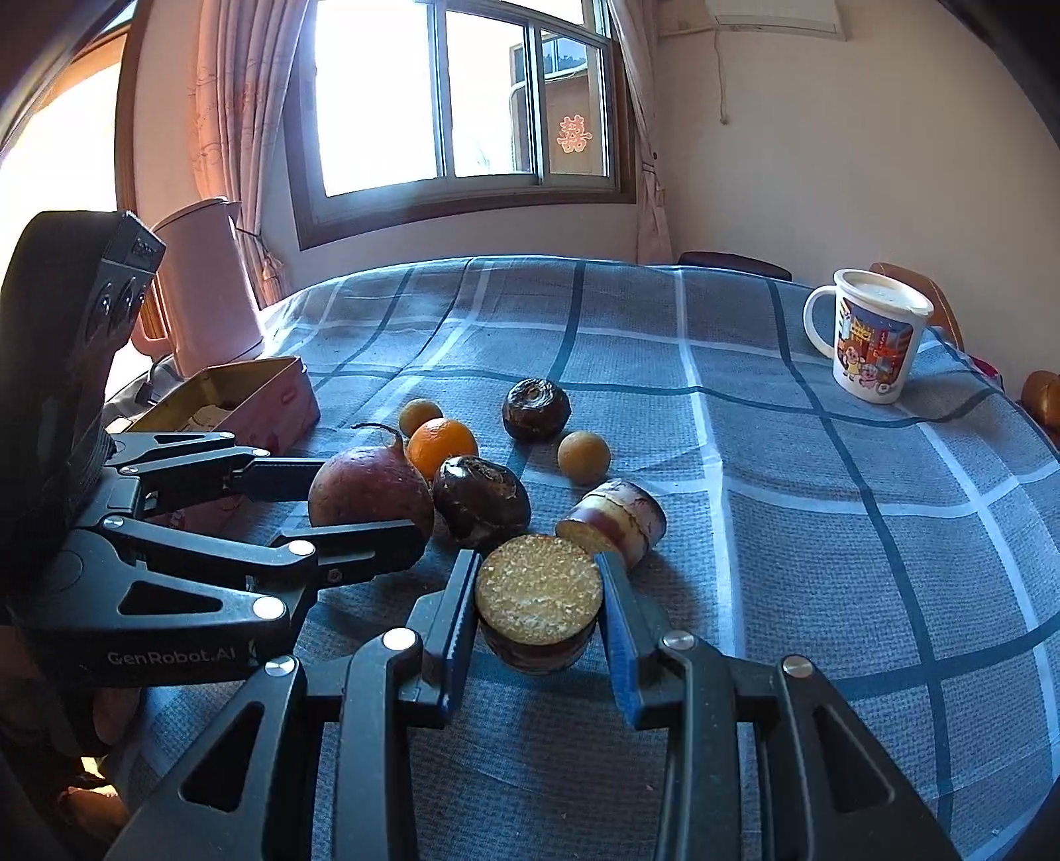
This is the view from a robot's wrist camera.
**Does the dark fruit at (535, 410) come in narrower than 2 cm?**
no

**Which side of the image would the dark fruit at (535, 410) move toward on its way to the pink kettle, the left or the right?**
left

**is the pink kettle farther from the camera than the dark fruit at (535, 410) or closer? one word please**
farther

